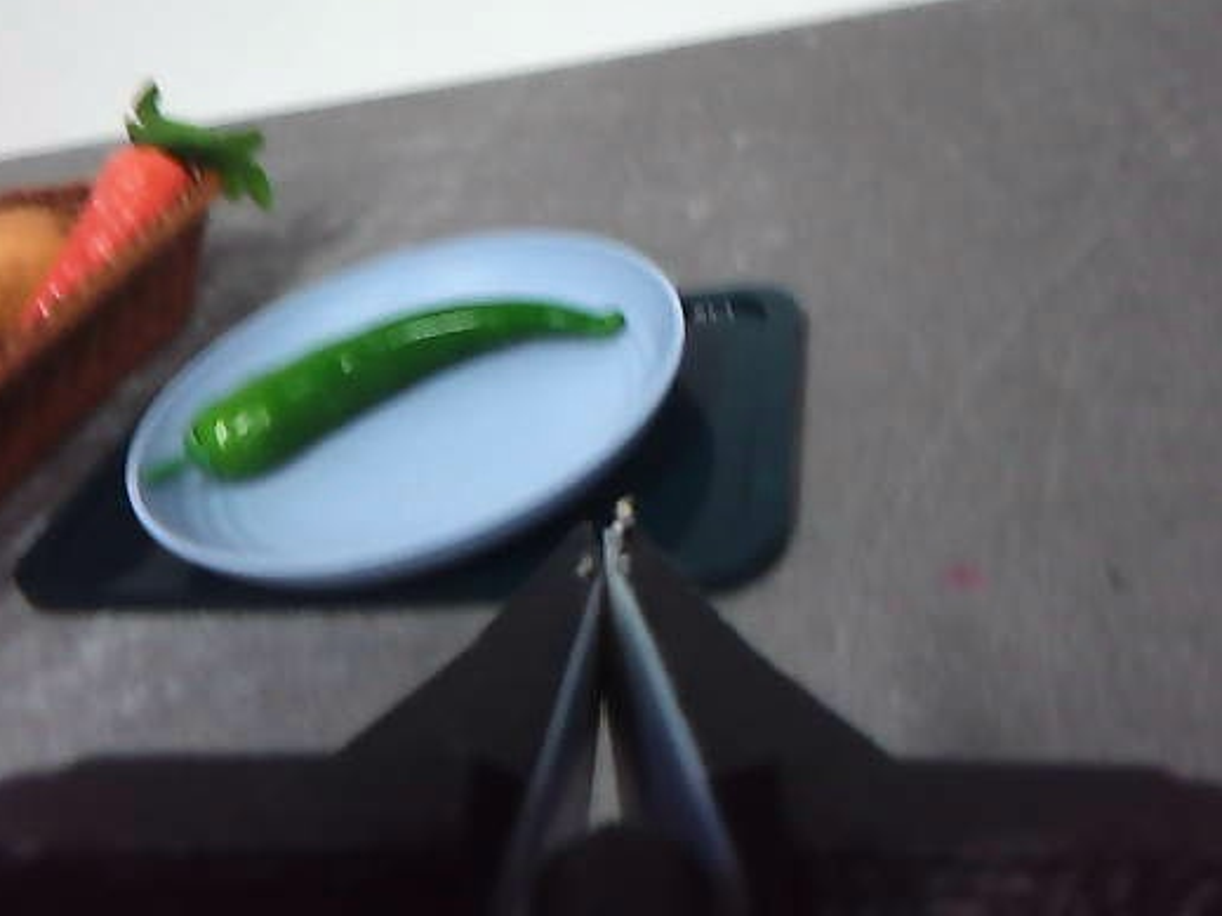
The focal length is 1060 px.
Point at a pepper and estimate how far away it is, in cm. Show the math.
Pixel: (248, 432)
Opposite edges: (185, 452), (557, 303)
Size in pixels = sqrt((557 - 185)^2 + (452 - 303)^2) = 401 px
Physical size ≈ 14.2 cm
Depth = focal length * physical size / size in pixels = 1060 * 14.2 / 401 = 37.5 cm
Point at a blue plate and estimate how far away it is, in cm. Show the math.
Pixel: (457, 462)
Opposite edges: (134, 511), (678, 313)
Size in pixels = sqrt((678 - 134)^2 + (511 - 313)^2) = 579 px
Physical size ≈ 18.9 cm
Depth = focal length * physical size / size in pixels = 1060 * 18.9 / 579 = 34.6 cm
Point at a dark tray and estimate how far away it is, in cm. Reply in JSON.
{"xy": [709, 474], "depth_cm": 33.4}
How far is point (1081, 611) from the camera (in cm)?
26.5
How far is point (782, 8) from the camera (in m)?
0.702
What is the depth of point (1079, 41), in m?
0.568
